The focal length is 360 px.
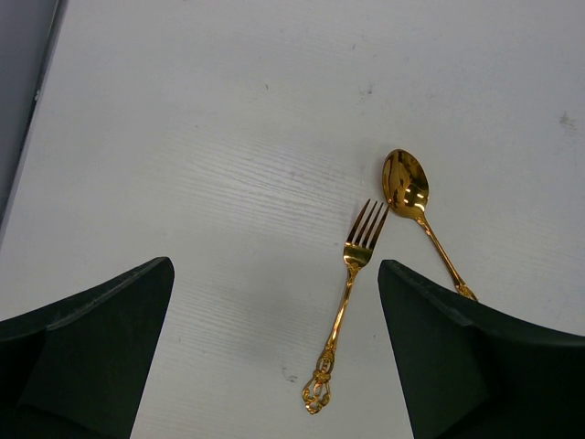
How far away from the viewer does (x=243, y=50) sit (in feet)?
1.076

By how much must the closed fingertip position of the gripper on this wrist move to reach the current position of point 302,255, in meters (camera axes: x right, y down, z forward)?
(0.018, 0.011, 0.179)

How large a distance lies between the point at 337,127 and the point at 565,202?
0.230 m

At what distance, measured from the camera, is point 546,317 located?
0.336 m

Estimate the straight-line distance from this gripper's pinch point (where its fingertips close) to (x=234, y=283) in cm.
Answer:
18.5

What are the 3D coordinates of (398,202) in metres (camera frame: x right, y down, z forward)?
(0.096, -0.020, 0.315)

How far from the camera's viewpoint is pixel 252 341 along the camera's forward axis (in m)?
0.326

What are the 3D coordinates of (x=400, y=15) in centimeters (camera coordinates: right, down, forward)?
(10.5, -19.8, 33.3)

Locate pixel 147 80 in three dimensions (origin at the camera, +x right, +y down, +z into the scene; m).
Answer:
(-0.130, -0.133, 0.325)

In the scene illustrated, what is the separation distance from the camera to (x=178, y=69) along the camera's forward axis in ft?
1.069

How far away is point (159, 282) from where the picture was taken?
0.135 meters

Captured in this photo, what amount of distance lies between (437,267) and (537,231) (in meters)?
0.104

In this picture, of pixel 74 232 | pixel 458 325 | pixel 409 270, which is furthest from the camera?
pixel 74 232

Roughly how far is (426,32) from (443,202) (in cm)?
16.1

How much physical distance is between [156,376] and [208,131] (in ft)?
0.749

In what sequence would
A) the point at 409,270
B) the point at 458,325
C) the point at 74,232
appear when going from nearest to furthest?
the point at 458,325 < the point at 409,270 < the point at 74,232

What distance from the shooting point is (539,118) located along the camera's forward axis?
337 mm

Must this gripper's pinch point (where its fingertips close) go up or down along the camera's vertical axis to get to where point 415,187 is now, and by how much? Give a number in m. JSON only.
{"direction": "up", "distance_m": 0.049}

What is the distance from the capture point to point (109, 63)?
0.324m

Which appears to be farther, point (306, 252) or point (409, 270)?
point (306, 252)

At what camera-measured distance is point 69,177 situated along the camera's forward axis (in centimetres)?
32.2

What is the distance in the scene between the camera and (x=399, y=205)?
12.46 inches

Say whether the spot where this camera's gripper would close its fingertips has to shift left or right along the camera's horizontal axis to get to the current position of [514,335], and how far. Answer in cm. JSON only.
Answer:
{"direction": "right", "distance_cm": 5.0}

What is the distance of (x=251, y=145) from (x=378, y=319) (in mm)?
198

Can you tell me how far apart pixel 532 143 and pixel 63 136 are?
1.436 ft

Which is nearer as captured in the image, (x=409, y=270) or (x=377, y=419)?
(x=409, y=270)
